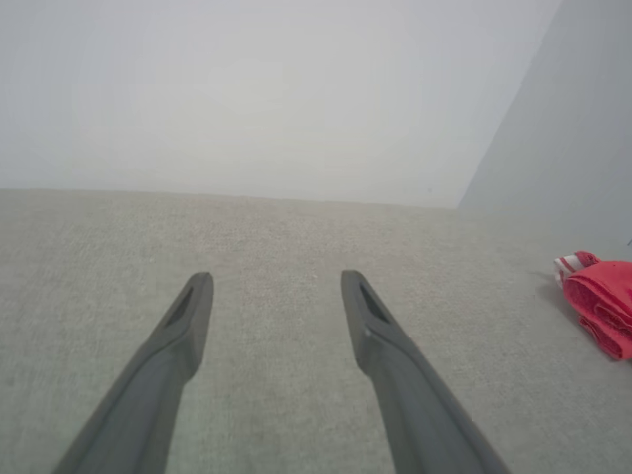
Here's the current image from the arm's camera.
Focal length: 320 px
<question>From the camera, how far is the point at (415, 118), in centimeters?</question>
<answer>62.9 cm.</answer>
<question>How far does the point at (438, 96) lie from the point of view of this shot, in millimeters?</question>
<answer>620 mm.</answer>
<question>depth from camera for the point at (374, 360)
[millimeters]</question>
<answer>78 mm.</answer>
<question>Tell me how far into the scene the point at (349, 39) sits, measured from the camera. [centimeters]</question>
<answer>50.7 cm.</answer>
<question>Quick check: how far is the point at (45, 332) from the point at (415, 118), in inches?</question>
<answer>25.3 in.</answer>
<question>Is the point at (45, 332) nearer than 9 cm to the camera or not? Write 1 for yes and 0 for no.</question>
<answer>0</answer>
